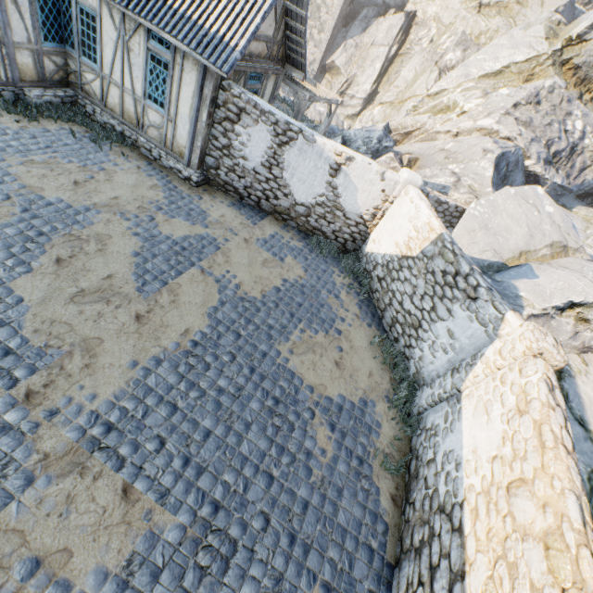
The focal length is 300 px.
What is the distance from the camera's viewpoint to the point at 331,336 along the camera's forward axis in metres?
7.69

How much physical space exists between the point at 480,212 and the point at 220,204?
8212 millimetres

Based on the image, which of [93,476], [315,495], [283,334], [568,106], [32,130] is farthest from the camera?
[568,106]

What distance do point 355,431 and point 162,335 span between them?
14.3 feet

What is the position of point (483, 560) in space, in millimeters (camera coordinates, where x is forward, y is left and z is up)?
(3699, -2329, -3289)

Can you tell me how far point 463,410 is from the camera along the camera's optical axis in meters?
5.67

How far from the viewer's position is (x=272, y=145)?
882cm

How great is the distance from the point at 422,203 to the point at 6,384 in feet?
31.3

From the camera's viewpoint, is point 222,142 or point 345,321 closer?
point 345,321

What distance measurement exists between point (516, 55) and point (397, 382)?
26161 mm

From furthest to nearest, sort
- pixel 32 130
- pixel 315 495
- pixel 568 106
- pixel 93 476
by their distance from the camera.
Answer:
pixel 568 106 → pixel 32 130 → pixel 315 495 → pixel 93 476

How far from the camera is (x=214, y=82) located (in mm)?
7895

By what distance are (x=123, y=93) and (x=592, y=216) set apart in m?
23.5

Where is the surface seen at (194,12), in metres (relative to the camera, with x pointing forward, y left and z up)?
(7.17, 2.48, 6.87)

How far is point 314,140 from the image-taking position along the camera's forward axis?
8.56m

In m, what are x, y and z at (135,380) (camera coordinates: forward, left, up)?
(5.09, 2.76, -1.44)

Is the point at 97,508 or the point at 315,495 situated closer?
the point at 97,508

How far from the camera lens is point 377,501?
5418mm

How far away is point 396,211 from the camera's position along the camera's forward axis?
9109mm

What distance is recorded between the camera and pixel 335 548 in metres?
4.67

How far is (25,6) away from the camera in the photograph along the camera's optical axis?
7.70m

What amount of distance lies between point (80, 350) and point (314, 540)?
492 cm
